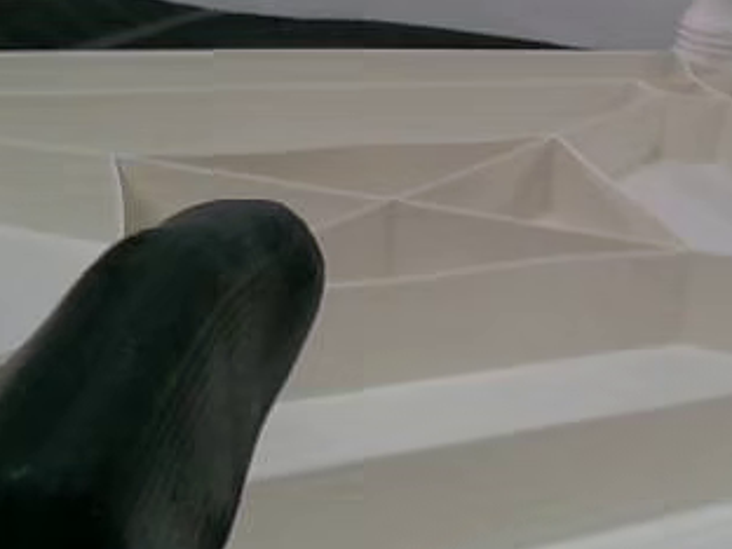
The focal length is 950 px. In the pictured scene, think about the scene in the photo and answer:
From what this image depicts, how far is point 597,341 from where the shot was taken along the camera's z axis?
26.9cm

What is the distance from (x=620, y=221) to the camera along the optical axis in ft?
1.085

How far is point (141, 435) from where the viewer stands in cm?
6.6

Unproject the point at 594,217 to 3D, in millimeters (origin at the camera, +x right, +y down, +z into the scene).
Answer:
(85, -21, 347)

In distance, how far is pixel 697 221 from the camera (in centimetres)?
36.7

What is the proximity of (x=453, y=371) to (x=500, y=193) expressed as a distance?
0.403 feet

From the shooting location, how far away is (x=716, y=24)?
1.558 ft

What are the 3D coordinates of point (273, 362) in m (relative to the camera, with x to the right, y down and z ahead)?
(-0.009, 0.008, 0.096)

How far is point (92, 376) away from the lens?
0.219ft

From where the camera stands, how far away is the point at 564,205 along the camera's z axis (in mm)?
367

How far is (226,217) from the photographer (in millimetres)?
95

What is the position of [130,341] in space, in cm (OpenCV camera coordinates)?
(-1.6, 0.4, 7.0)

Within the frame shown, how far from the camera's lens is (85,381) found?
0.066 meters
